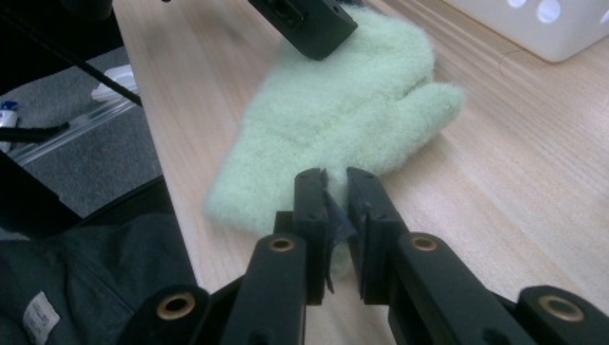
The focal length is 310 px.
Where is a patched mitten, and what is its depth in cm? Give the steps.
Position in the image: (348, 111)
Edge pixels: (206, 195), (428, 44)
Apparent size = sqrt((428 - 206)^2 + (195 - 44)^2) = 268 px
Real size: about 9.6 cm
Depth = focal length * real size / apparent size = 310 * 9.6 / 268 = 11.1 cm
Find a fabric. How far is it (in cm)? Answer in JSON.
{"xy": [81, 276], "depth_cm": 23.1}
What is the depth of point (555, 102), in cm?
12.9
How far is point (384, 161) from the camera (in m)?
0.098
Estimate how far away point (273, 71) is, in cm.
13.4
